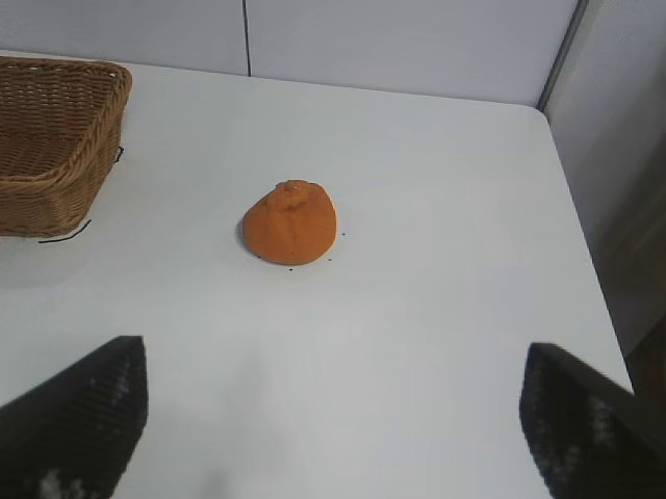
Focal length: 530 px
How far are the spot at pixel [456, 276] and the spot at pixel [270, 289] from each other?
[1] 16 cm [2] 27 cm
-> 1
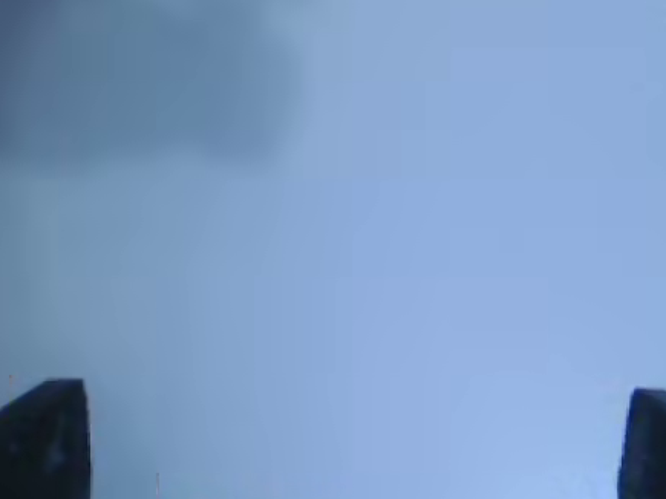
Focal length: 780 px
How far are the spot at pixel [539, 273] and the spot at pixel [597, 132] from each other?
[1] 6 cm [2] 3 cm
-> 1
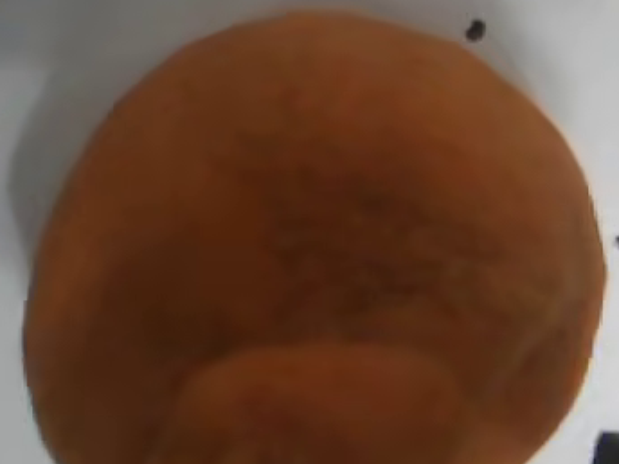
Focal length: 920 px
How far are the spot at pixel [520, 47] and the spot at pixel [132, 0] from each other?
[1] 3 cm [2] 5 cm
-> 2
